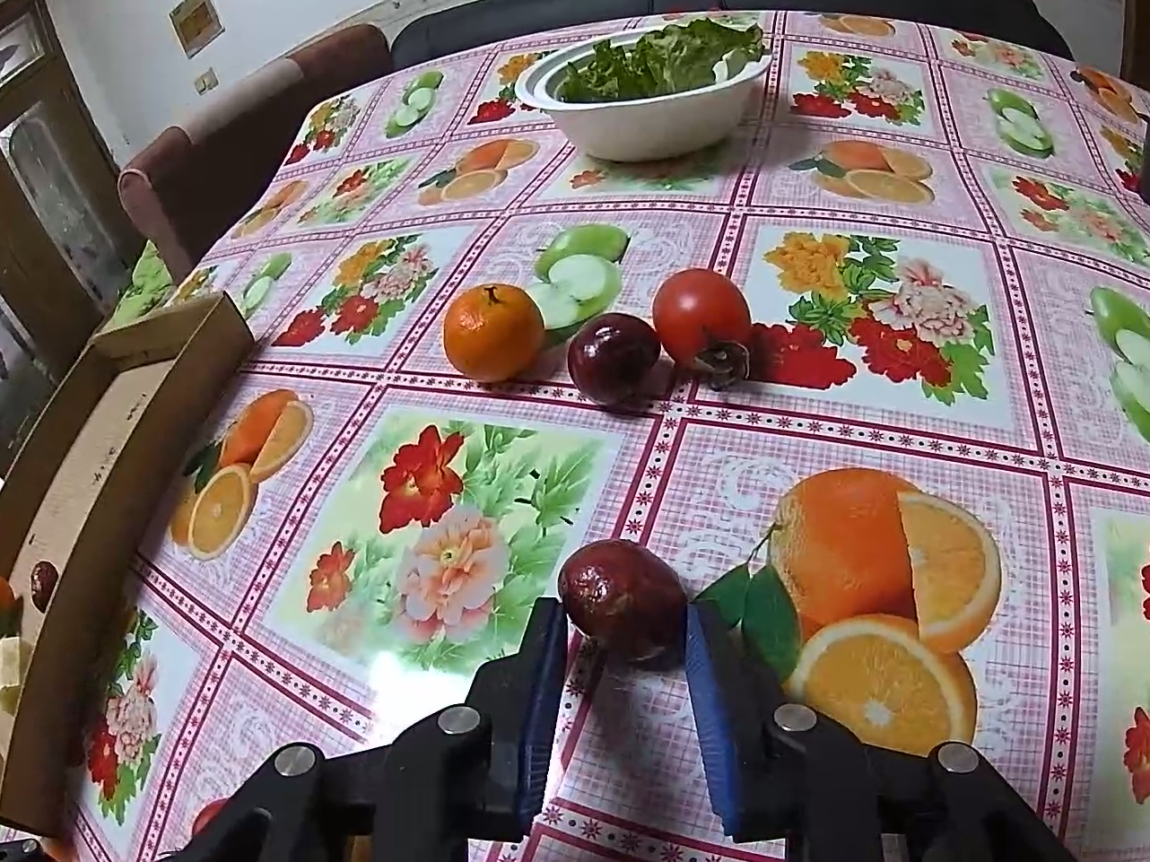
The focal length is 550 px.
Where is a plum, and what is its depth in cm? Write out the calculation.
Pixel: (622, 605)
Edges: (599, 643), (660, 558)
Apparent size = sqrt((660 - 599)^2 + (643 - 558)^2) = 105 px
Physical size ≈ 2.3 cm
Depth = focal length * physical size / apparent size = 550 * 2.3 / 105 = 12.0 cm
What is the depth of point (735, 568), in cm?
13.7
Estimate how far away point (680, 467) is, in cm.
15.9
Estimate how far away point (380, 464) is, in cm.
18.3
